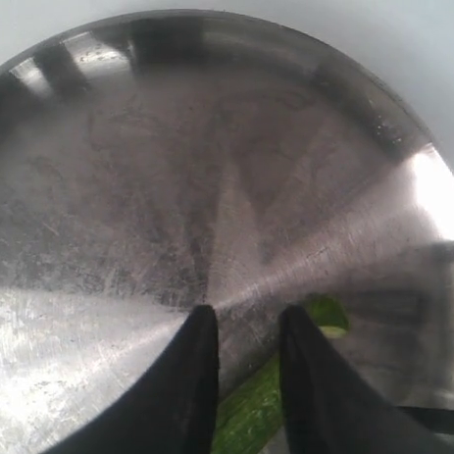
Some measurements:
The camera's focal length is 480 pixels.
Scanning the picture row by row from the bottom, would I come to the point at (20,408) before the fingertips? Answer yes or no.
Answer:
Yes.
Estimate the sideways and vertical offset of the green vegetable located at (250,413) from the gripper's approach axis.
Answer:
0.1 centimeters right / 6.6 centimeters down.
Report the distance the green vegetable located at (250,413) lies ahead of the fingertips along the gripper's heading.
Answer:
4.7 centimeters.
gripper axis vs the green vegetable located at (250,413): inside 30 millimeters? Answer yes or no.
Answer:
No.
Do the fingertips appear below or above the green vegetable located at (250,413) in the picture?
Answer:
Above.
